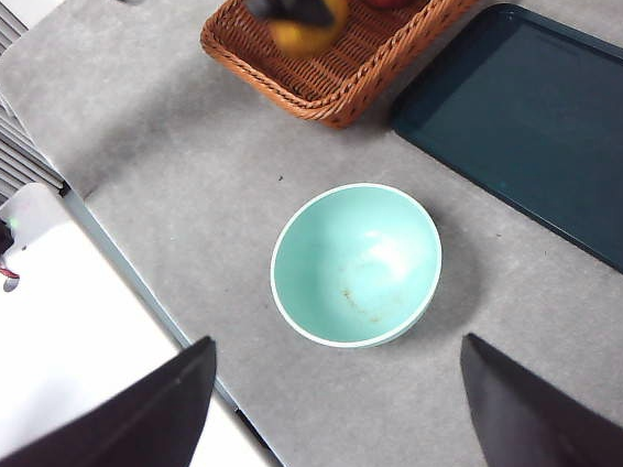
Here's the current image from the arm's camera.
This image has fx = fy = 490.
Centring the dark tray seen at (x=560, y=120) horizontally in the photo means moving it to the left.
When the bowl seen at (x=357, y=256) and the basket seen at (x=315, y=84) are compared, the object farther from the robot's fingertips is the basket.
Sliding the dark tray seen at (x=560, y=120) over to the bowl seen at (x=357, y=256) would move it in the image in this vertical direction: down.
